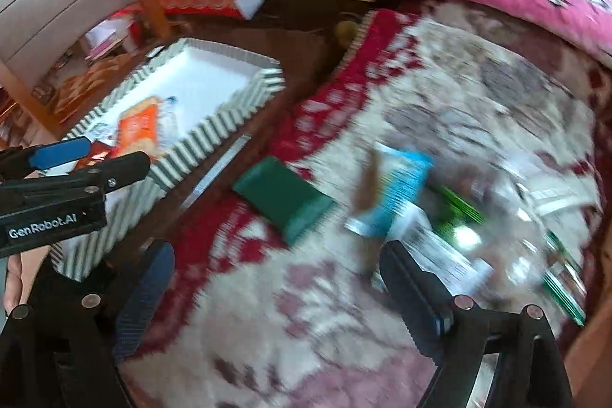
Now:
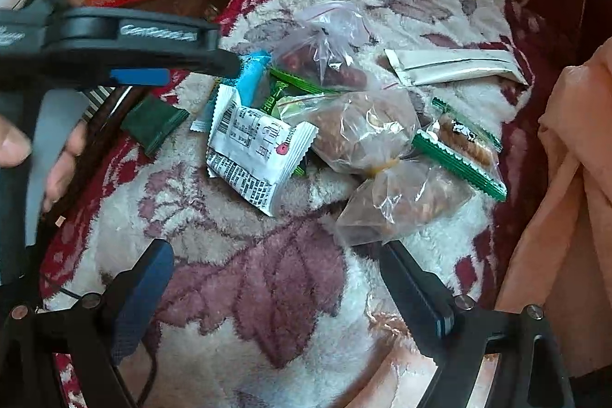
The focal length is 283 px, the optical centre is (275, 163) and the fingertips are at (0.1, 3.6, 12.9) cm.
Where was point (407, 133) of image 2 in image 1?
[539, 272]
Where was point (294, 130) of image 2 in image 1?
[476, 269]
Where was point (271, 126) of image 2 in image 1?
[461, 264]
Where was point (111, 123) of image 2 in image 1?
[220, 181]
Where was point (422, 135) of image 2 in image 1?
[548, 274]
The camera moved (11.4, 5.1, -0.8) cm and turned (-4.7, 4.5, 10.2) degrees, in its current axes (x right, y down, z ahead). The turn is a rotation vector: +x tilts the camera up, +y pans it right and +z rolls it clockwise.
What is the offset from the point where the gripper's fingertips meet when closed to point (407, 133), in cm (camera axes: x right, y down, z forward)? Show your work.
In image 1: (539, 272)
Lens distortion: too large to triangulate
Depth by eye ≈ 14.6 cm
Right of the camera ≈ 7.4 cm
Down from the camera ≈ -1.7 cm
From the fingertips = (right, down, depth) − fingertips = (7.4, -1.7, 14.6) − (0.1, 3.6, 12.9) = (7.3, -5.3, 1.7) cm
Between the fingers? no
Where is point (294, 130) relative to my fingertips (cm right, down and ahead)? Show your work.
In image 1: (476, 269)
Lens distortion: too large to triangulate
Depth by eye ≈ 15.8 cm
Right of the camera = (x − centre x) × depth ÷ focal length = (294 − 275) × 15.8 ÷ 283 = 1.1 cm
Down from the camera = (y − centre y) × depth ÷ focal length = (130 − 163) × 15.8 ÷ 283 = -1.8 cm
From the fingertips = (right, down, depth) − fingertips = (1.1, -1.8, 15.8) − (0.1, 3.6, 12.9) = (1.0, -5.4, 2.9) cm
Between the fingers? no
